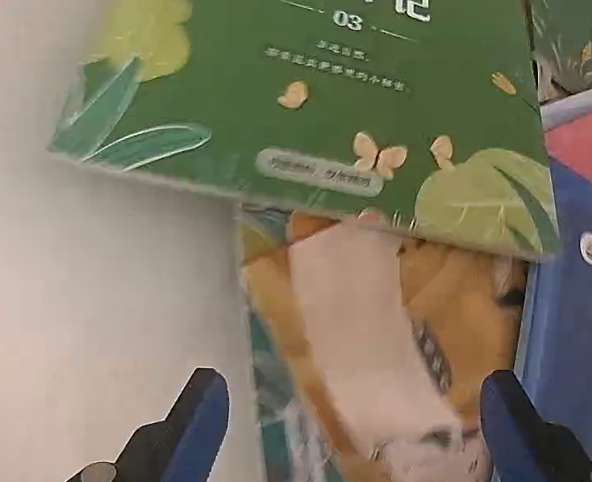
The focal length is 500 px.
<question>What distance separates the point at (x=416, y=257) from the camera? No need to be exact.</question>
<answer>0.16 metres from the camera.</answer>
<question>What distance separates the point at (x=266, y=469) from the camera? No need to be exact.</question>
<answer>0.13 metres from the camera.</answer>
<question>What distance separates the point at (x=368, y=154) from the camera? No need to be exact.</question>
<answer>0.16 metres from the camera.</answer>
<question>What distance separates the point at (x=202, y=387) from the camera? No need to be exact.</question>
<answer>0.10 metres from the camera.</answer>
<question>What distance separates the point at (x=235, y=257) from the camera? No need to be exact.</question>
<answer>0.16 metres from the camera.</answer>
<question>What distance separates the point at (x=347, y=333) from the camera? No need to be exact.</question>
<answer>0.15 metres from the camera.</answer>
